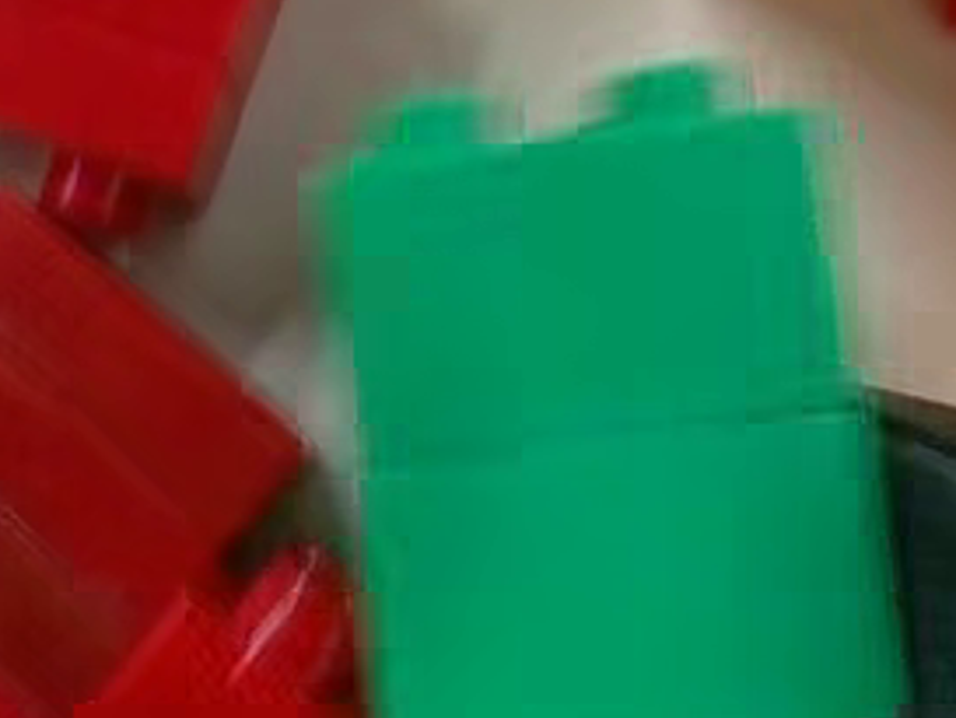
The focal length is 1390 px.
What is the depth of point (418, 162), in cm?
8.8
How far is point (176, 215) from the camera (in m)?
0.113
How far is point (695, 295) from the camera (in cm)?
8.6
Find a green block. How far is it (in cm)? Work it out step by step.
Pixel: (611, 425)
Edges: (355, 443), (860, 385)
Span in the image = sqrt((860 - 355)^2 + (443 - 385)^2) = 508 px
True span ≈ 3.1 cm
Depth = focal length * true span / span in the image = 1390 * 3.1 / 508 = 8.5 cm
